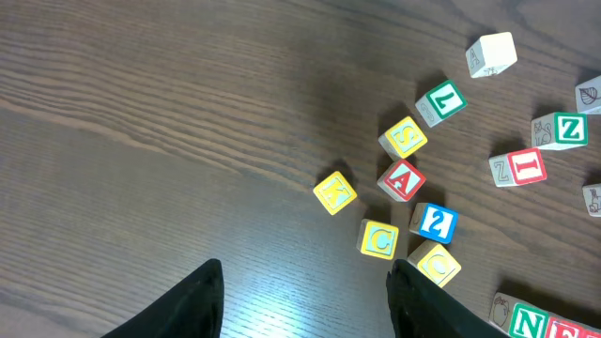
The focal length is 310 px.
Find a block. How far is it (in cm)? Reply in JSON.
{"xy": [491, 55], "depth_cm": 28.7}
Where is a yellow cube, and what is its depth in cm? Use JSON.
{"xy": [430, 258], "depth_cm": 27.1}
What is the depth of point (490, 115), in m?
0.312
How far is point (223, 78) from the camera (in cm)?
32.6
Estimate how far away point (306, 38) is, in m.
0.327
